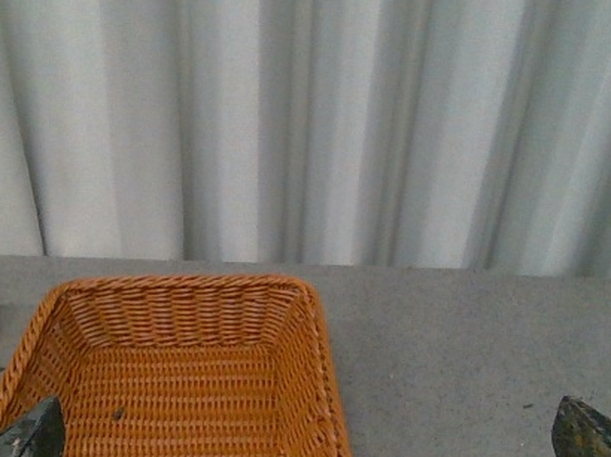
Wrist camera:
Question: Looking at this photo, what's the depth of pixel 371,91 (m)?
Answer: 0.639 meters.

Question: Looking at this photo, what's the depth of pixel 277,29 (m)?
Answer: 0.620 meters.

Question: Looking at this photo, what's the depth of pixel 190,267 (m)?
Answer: 0.709 meters.

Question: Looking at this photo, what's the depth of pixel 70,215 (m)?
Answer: 0.683 meters.

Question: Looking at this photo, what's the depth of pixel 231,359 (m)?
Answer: 0.525 meters.

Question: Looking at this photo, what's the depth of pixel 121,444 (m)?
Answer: 0.423 meters.

